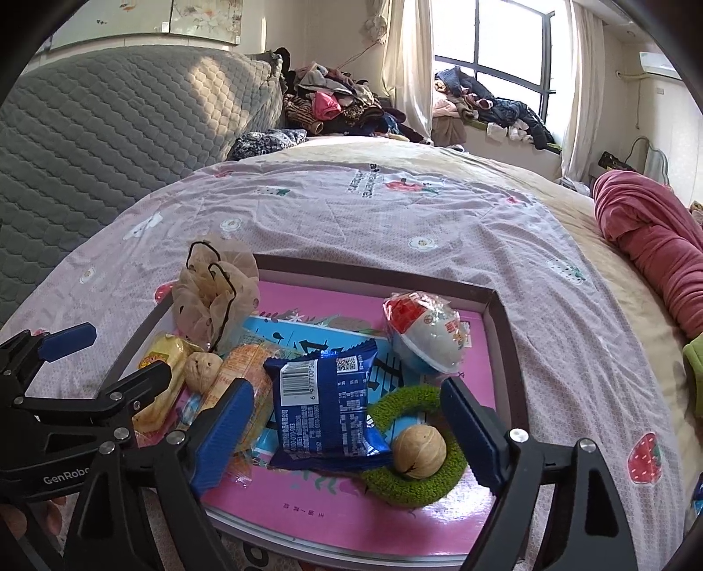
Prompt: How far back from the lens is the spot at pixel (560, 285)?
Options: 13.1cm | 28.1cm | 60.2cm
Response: 28.1cm

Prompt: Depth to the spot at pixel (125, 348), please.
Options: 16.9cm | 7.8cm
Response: 16.9cm

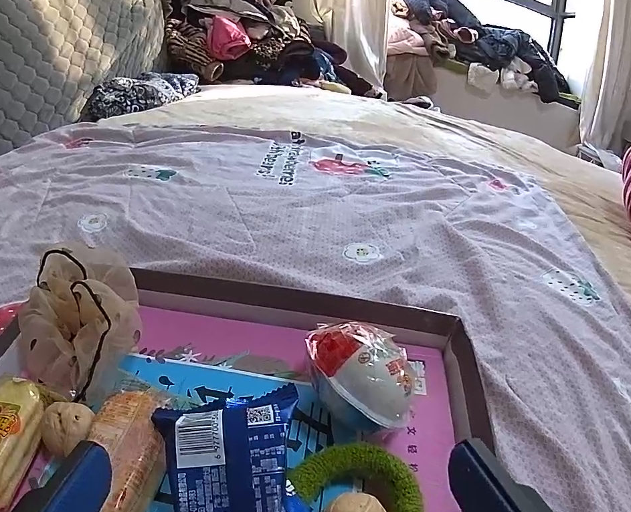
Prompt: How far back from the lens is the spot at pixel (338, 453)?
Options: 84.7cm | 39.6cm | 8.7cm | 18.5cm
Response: 18.5cm

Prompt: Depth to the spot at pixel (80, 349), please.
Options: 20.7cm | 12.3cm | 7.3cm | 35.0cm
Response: 20.7cm

